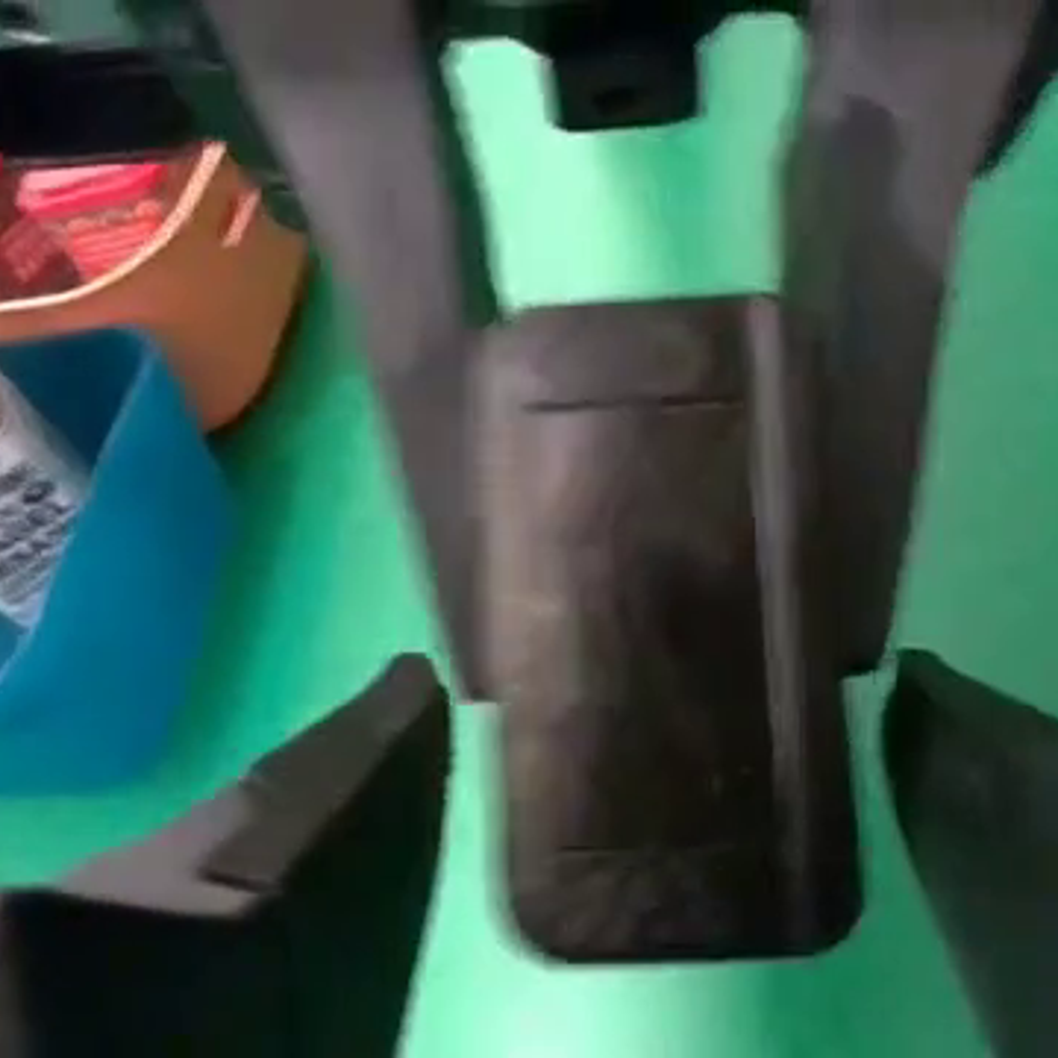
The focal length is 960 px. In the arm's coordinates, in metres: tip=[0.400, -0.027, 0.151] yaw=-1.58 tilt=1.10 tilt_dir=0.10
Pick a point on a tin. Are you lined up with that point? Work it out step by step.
Tin: at (653, 615)
Going straight down, the gripper lands at: (664, 702)
Offset right in the picture: about 0.002 m
Offset up in the picture: about -0.013 m, ignoring height (the point only appears above the landing spot because of the viewpoint)
Picture right, in the arm's axes = (cos(yaw), sin(yaw)) = (cos(-1.58), sin(-1.58)) = (-0.009, -1.000)
Picture up, in the arm's axes = (-sin(yaw), cos(yaw)) = (1.000, -0.009)
Move = offset right * picture right + offset up * picture up = 0.002 * (-0.009, -1.000) + (-0.013) * (1.000, -0.009) = (-0.013, -0.002) m
Goal = tip + move = (0.400, -0.027) + (-0.013, -0.002) = (0.387, -0.029) m
Distance to move = sqrt((-0.013)^2 + (-0.002)^2) = 0.013 m
Lined up (within 0.02 m)? 0.013 < 0.02, so yes
